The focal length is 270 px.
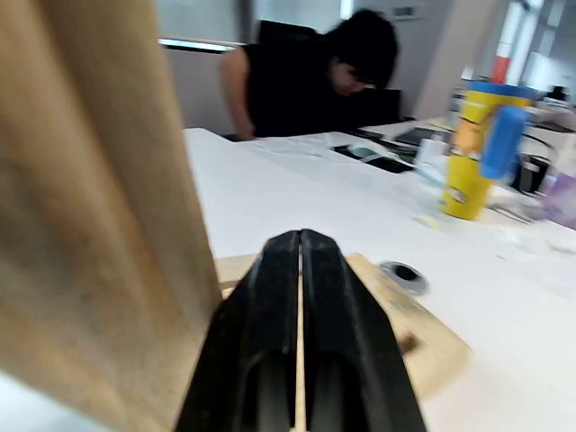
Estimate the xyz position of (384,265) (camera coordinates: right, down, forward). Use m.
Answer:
(0.113, 0.044, 0.331)

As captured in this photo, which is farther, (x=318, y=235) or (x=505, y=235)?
(x=505, y=235)

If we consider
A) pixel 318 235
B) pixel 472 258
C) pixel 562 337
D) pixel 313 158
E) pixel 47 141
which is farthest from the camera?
pixel 313 158

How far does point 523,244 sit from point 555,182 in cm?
17.9

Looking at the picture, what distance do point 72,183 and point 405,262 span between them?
34.7cm

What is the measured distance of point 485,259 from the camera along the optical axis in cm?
37.0

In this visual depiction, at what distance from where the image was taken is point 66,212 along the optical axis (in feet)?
0.214

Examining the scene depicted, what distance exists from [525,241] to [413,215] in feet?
0.529

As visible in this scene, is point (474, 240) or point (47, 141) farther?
point (474, 240)

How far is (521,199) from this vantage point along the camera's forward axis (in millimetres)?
570

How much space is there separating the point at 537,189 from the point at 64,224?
772 mm

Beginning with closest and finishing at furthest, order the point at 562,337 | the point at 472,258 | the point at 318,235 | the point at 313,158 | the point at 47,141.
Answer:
the point at 47,141, the point at 318,235, the point at 562,337, the point at 472,258, the point at 313,158

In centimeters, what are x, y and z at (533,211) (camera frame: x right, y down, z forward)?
(46.1, -3.4, 52.0)

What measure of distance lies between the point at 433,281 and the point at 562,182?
1.236ft

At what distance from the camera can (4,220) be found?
63 mm

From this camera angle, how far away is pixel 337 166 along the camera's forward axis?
673 mm

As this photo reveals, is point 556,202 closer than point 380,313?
No

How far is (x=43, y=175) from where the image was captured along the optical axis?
0.059 m

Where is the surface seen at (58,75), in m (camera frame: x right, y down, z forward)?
(-0.048, -0.031, 0.055)

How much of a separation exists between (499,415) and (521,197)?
546mm

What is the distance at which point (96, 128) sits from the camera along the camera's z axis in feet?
0.209

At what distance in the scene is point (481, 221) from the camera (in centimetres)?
47.1

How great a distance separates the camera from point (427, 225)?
1.453ft
